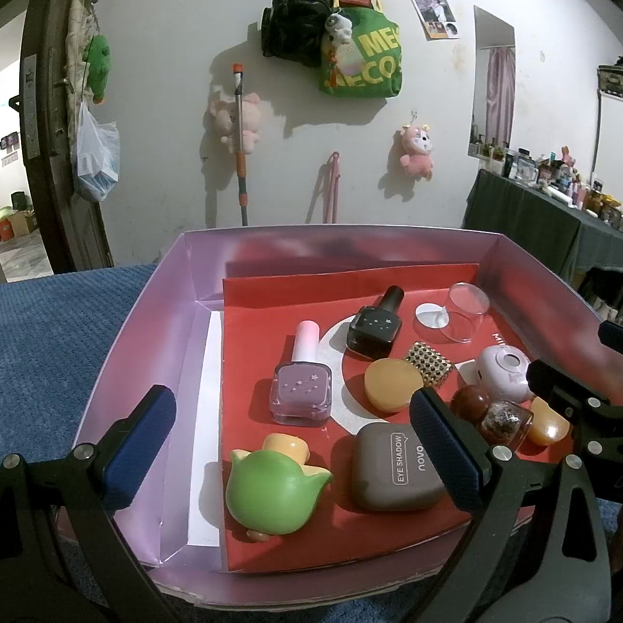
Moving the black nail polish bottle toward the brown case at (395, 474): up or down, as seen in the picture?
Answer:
down
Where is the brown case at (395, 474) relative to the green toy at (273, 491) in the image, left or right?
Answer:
right
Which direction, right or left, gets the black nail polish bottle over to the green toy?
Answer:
left
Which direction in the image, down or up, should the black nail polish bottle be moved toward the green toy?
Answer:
down
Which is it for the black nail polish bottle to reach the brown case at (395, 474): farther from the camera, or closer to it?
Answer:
closer
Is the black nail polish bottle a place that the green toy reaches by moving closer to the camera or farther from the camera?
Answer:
farther
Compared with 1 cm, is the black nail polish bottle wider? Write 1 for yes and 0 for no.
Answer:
1
